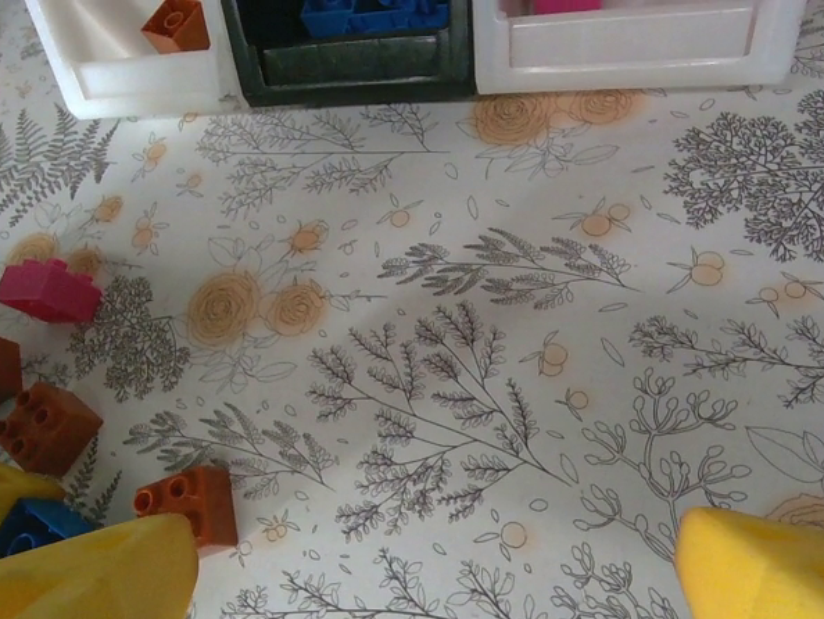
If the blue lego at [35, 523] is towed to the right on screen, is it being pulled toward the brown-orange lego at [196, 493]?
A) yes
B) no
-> A
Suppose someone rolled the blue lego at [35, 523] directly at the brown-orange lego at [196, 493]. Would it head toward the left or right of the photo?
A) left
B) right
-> B
